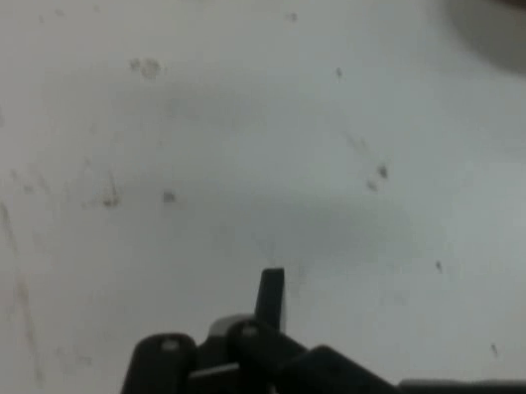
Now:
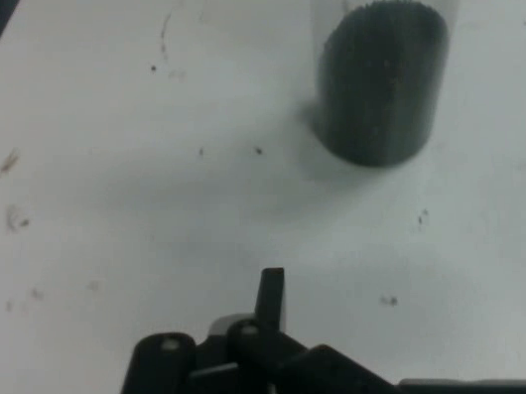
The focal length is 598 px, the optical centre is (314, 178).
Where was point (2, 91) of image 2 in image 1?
out of view
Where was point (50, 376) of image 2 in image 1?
[66, 62]
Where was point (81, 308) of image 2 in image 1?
[84, 24]
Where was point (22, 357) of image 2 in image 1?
[47, 52]
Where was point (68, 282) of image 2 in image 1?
[74, 9]
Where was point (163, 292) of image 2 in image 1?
[137, 16]
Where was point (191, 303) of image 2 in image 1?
[156, 22]
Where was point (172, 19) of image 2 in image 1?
out of view
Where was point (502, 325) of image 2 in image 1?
[360, 34]
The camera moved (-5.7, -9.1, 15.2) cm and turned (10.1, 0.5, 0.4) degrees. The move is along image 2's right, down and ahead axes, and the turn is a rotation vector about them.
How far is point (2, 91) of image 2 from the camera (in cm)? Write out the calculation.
In image 1: out of view, so can't triangulate
Depth ≈ 36.0 cm
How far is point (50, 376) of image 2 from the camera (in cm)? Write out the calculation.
In image 1: (66, 62)
Lens distortion: small
With the camera's turn undone = (66, 62) rotated by (-10.1, -0.5, -0.4) degrees = (64, 170)
Parallax in y = 170 - 376 = -206 px
Pixels from centre = 170 - 178 = -8 px
Depth = (focal length × move down - pixels from centre × move ahead) / parallax = (598 × (-9.1) - (-8) × 15.2) / (-206) = (-5441.8 - (-121.6)) / (-206) = -5320.2 / (-206) = 25.8 cm
